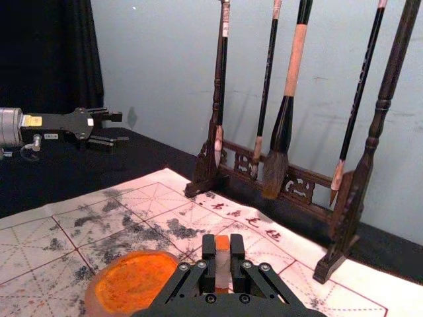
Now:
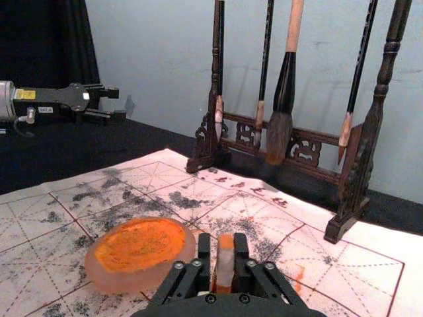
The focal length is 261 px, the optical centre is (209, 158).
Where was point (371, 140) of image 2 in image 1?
[361, 187]
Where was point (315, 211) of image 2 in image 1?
[307, 246]
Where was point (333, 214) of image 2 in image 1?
[323, 252]
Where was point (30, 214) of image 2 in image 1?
[33, 240]
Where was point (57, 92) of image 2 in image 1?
[63, 118]
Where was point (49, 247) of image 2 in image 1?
[51, 279]
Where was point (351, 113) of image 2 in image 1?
[343, 160]
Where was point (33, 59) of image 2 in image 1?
[39, 68]
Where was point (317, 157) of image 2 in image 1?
[310, 195]
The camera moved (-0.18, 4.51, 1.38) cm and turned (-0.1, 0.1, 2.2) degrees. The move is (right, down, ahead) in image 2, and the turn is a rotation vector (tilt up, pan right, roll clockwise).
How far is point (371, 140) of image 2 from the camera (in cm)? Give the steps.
Match in image 1: (361, 187)
Lens distortion: small
Corrected for the turn = (361, 187) rotated by (0.1, -0.1, -2.2) degrees = (361, 181)
Parallax in y = 181 - 140 = 41 px
Pixels from centre = 181 - 158 = 23 px
Depth = (focal length * move down - pixels from centre * move ahead) / parallax = (261 * 4.51 - 23 * 1.38) / 41 = (1177.11 - 31.74) / 41 = 1145.37 / 41 = 27.9 cm
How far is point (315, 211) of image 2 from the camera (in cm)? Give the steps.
Match in image 1: (307, 246)
Lens distortion: small
Corrected for the turn = (307, 246) rotated by (0.1, -0.1, -2.2) degrees = (310, 242)
Parallax in y = 242 - 211 = 31 px
Pixels from centre = 242 - 158 = 84 px
Depth = (focal length * move down - pixels from centre * move ahead) / parallax = (261 * 4.51 - 84 * 1.38) / 31 = (1177.11 - 115.92) / 31 = 1061.19 / 31 = 34.2 cm
